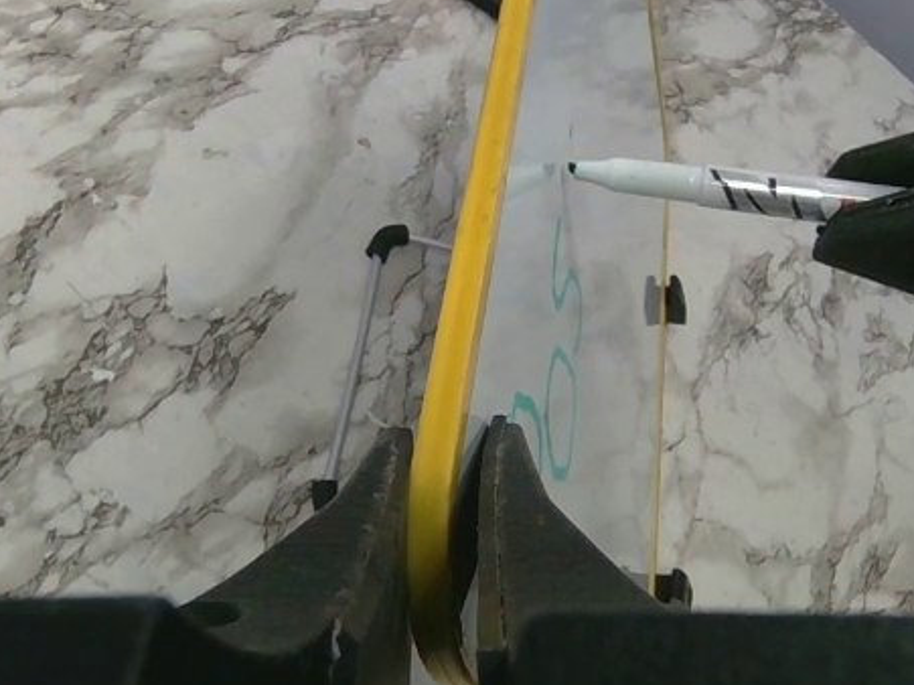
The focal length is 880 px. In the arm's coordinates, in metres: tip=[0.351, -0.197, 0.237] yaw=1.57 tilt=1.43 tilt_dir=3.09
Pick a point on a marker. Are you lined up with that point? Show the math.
Marker: pixel (797, 197)
Going straight down, the gripper lands at: (450, 445)
Gap right in the picture ≈ 0.077 m
Gap up in the picture ≈ 0.068 m
Picture right, in the arm's axes = (cos(yaw), sin(yaw)) = (cos(1.57), sin(1.57)) = (0.001, 1.000)
Picture up, in the arm's axes = (-sin(yaw), cos(yaw)) = (-1.000, 0.001)
Move = gap right × picture right + gap up × picture up = 0.077 × (0.001, 1.000) + 0.068 × (-1.000, 0.001) = (-0.068, 0.077) m
New position = tip + move = (0.351, -0.197) + (-0.068, 0.077) = (0.283, -0.120) m
Length of the move = √((-0.068)² + 0.077²) = 0.103 m
Lined up (within 0.02 m)? 0.103 ≥ 0.02, so no
